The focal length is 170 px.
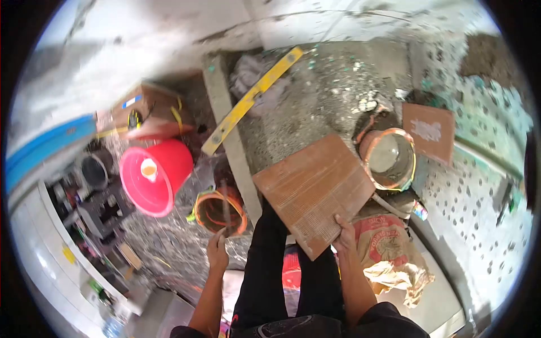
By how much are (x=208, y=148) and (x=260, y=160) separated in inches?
10.86

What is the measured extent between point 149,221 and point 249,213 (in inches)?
41.00

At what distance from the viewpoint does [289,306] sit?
0.846 m

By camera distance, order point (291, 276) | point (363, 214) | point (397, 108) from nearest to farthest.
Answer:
point (397, 108)
point (363, 214)
point (291, 276)

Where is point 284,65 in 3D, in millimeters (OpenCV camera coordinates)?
(54, -432, 619)

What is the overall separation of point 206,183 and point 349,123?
87.6 centimetres

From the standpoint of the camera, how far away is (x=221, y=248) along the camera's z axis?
42.6 cm

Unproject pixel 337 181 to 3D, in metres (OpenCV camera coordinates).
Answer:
(0.191, 0.030, 0.482)

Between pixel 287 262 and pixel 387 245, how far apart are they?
69.7 cm

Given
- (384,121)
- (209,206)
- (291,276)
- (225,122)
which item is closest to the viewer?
(225,122)

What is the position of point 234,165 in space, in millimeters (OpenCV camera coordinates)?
(-160, -24, 741)

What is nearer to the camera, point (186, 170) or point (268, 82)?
point (268, 82)

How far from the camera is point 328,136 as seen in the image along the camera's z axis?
545 millimetres

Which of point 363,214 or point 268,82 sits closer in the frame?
point 268,82

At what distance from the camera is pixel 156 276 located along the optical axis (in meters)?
1.629

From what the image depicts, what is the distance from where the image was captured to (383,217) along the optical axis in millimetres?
746

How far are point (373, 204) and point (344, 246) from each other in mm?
656

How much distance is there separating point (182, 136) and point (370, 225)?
1109 mm

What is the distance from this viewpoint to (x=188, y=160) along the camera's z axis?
0.902 metres

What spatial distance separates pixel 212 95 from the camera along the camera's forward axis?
0.609 meters

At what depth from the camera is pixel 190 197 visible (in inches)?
42.57

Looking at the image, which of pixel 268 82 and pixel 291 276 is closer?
pixel 268 82

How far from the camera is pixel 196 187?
40.50 inches
